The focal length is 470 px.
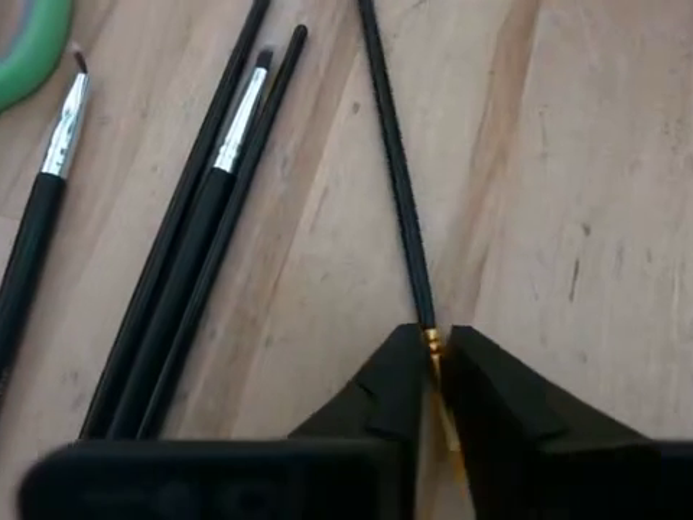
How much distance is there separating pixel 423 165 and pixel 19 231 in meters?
0.08

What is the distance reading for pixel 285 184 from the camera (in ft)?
0.34

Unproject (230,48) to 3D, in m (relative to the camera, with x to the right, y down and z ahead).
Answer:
(-0.026, -0.048, 0.109)

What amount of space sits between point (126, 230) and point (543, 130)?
0.306 ft

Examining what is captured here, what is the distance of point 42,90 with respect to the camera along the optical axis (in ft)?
0.35

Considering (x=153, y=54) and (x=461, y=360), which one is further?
(x=153, y=54)

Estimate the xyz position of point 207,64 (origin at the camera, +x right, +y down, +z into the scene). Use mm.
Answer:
(-31, -44, 108)

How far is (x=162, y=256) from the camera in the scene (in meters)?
0.10

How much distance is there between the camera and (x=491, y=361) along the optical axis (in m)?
0.08

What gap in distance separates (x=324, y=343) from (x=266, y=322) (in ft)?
0.04

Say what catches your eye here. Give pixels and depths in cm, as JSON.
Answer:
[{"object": "tabletop", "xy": [644, 217], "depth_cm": 9.8}]

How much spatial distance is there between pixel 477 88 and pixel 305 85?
0.04 metres

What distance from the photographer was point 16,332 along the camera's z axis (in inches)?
3.77

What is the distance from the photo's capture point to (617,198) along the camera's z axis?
0.10 meters

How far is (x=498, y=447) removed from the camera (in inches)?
2.69

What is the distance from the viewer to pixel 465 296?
9.6 centimetres
